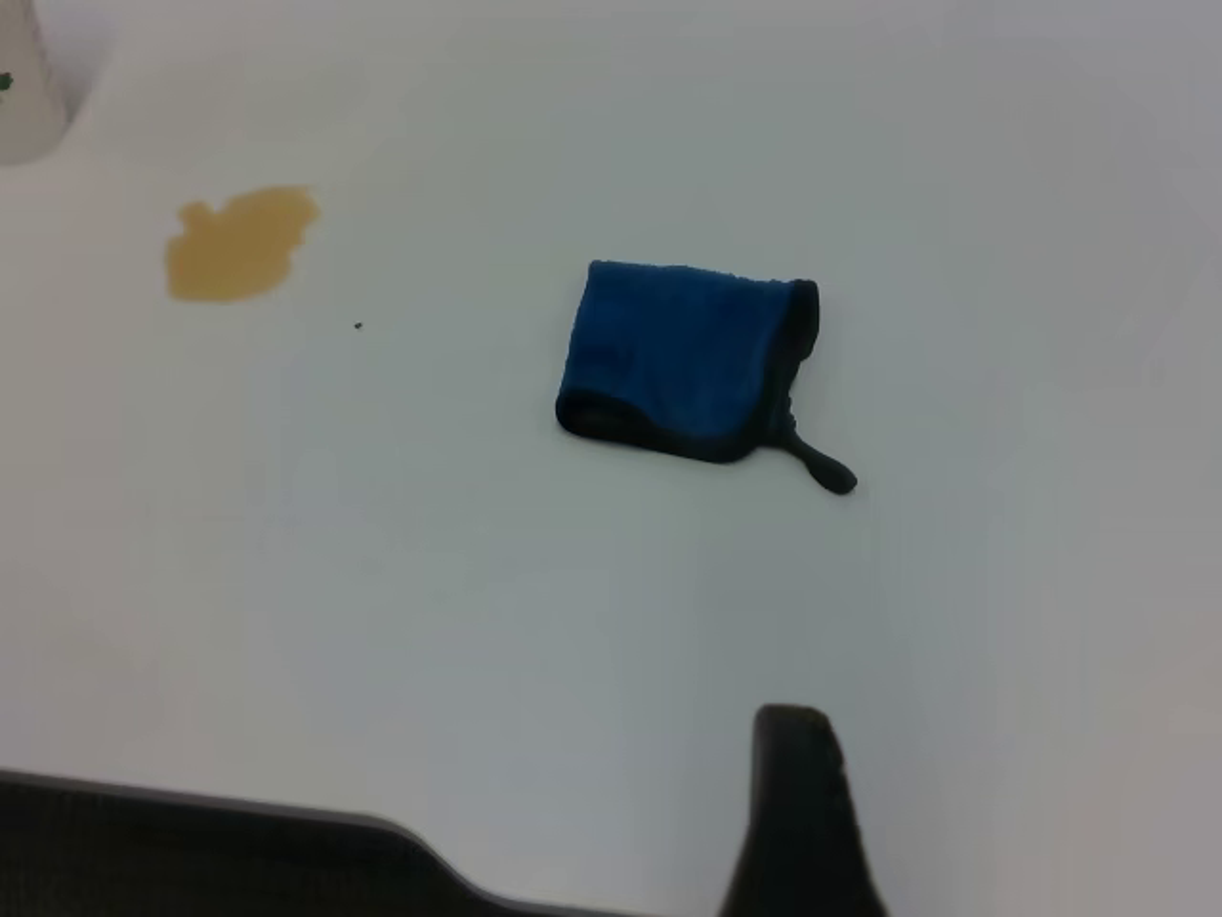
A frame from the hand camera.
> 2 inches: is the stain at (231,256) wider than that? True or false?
True.
